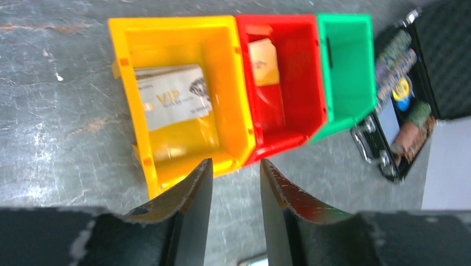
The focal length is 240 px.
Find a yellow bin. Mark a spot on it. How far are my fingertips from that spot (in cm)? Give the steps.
Where the fingertips would meet: pixel (236, 163), depth ≈ 14.9 cm
Yellow bin: pixel (156, 41), depth ≈ 25.4 cm
Forward = object depth - fingertip depth = 25.4 - 14.9 = 10.5 cm
Right of the fingertips ≈ -8.6 cm
Down from the fingertips ≈ -11.6 cm
Straight-line distance = √(forward² + right² + down²) = √(10.5² + (-8.6)² + (-11.6)²) = 17.9 cm
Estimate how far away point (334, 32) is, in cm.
37.6
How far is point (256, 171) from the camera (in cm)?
37.6
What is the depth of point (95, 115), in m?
0.258
